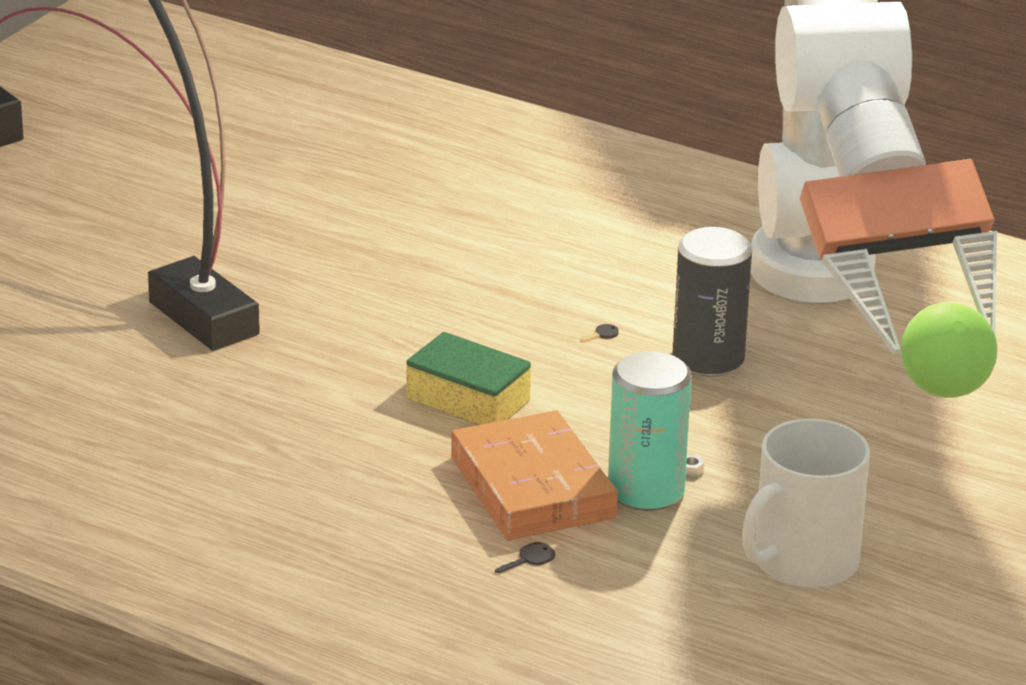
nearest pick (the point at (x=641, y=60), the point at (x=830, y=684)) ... the point at (x=830, y=684)
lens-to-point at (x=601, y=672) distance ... 2.49 m
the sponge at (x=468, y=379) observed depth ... 2.78 m
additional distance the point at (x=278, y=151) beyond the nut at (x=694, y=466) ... 0.50 m
